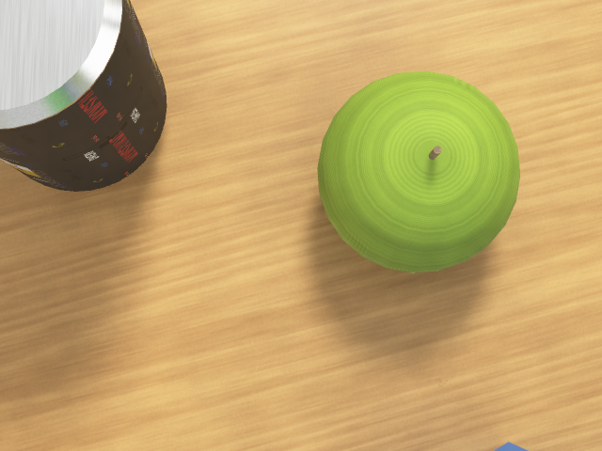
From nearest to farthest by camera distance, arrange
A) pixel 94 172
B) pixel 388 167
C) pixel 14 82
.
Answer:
1. pixel 14 82
2. pixel 388 167
3. pixel 94 172

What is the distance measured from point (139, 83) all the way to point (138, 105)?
0.47 inches

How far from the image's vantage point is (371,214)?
1.065 feet

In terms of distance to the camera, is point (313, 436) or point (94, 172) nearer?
point (94, 172)

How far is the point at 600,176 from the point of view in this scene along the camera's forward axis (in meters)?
0.39

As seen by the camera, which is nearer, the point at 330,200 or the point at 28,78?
the point at 28,78

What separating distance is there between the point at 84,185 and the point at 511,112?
6.46 inches

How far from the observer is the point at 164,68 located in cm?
38.5

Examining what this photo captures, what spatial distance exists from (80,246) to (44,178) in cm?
4.0

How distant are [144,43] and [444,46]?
13.0cm

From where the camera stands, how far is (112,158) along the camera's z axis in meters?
0.34

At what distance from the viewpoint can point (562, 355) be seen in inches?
14.84

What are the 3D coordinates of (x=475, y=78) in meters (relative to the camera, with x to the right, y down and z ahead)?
(0.068, -0.057, 0.388)

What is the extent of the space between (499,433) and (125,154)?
171 mm

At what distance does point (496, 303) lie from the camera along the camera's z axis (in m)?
0.38

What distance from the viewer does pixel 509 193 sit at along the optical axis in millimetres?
331

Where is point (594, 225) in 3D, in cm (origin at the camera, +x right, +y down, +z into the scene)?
(11.2, 0.0, 38.3)

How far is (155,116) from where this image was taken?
0.35 m

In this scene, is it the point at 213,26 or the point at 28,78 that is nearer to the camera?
the point at 28,78

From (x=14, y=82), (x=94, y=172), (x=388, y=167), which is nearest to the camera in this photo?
(x=14, y=82)

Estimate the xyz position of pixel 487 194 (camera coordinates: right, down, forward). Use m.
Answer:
(0.060, -0.010, 0.323)

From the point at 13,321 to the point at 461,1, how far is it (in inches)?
8.29

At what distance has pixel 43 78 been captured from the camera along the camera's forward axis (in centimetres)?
25.9
